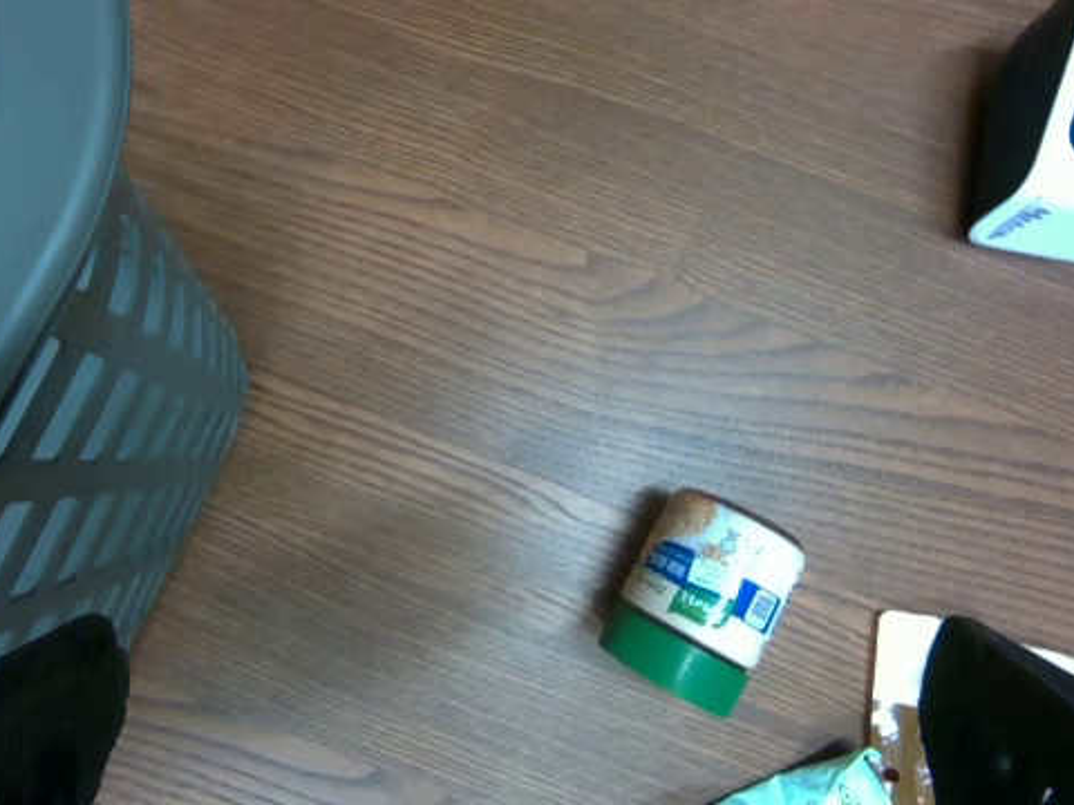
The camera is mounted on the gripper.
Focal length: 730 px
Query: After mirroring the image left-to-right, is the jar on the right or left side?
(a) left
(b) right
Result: (a) left
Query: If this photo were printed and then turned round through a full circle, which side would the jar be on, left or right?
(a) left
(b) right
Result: (b) right
